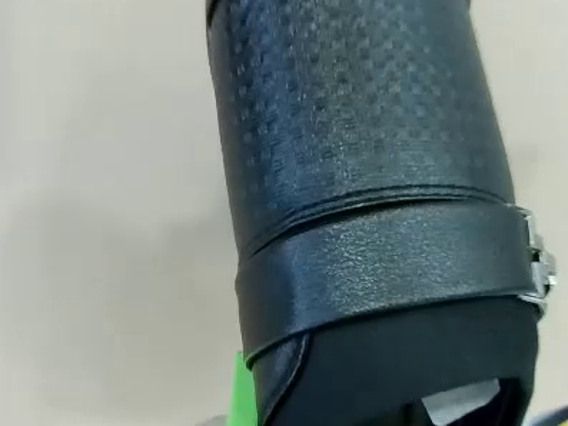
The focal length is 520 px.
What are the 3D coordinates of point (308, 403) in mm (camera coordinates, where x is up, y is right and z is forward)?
(-36, 5, 95)

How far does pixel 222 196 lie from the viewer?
0.27 meters

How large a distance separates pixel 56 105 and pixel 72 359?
156 millimetres

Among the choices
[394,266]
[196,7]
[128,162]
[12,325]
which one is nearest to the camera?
[394,266]

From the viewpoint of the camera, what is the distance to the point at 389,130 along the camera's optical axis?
102mm

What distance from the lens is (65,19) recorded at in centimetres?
23.5

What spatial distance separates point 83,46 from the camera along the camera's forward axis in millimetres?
241

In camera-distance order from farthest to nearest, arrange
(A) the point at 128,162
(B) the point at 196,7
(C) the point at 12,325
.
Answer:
(C) the point at 12,325
(A) the point at 128,162
(B) the point at 196,7

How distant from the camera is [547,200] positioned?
0.908 feet

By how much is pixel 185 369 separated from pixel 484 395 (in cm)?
22.9

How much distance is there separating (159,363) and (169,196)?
106mm

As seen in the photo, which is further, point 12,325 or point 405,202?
point 12,325

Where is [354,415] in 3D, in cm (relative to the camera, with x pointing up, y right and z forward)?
(-3.8, 1.3, 9.1)

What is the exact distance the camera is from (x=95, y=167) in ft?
0.86

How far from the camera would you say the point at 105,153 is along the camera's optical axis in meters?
0.26

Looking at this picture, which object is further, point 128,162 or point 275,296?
point 128,162

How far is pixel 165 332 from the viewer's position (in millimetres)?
293

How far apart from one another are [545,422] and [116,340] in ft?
1.54

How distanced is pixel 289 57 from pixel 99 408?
0.28m

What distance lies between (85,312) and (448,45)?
0.25 m

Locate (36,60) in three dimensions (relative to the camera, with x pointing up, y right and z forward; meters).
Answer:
(0.081, -0.127, 0.241)

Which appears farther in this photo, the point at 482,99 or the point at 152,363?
the point at 152,363

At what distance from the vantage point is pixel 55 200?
0.27m
